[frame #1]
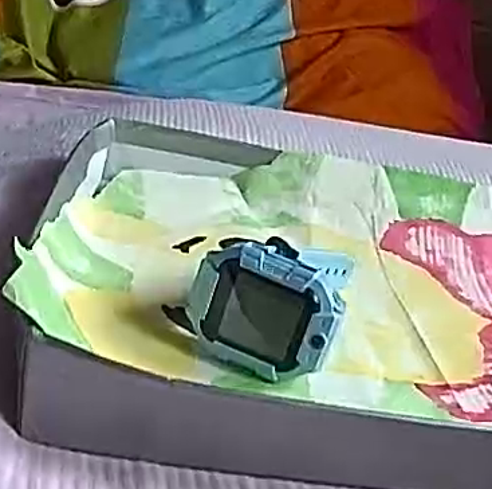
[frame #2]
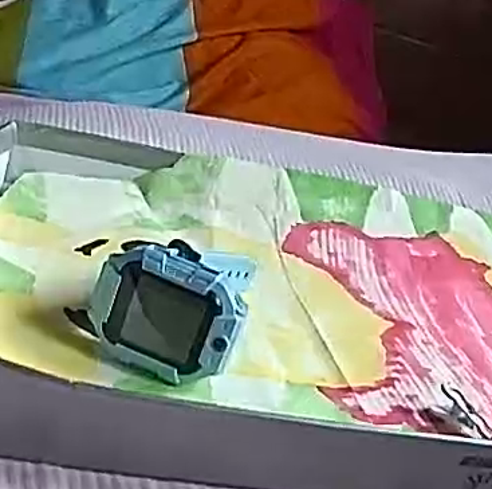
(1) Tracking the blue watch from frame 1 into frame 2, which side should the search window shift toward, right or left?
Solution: left
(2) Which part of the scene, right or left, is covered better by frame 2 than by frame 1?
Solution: right
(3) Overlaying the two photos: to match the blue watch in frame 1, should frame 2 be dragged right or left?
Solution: right
